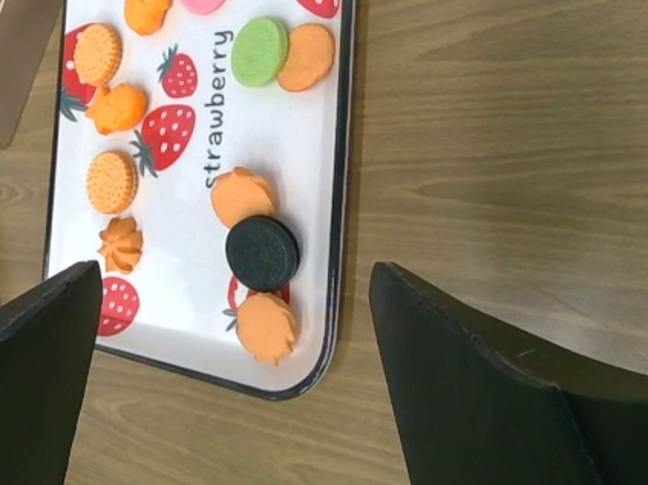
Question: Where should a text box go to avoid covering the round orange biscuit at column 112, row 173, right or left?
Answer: Right

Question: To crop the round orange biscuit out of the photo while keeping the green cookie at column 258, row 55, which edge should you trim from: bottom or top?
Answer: Bottom

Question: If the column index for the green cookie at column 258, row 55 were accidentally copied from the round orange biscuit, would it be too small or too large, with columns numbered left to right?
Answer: Too small

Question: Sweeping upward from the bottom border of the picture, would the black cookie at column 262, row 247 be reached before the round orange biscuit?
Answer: Yes

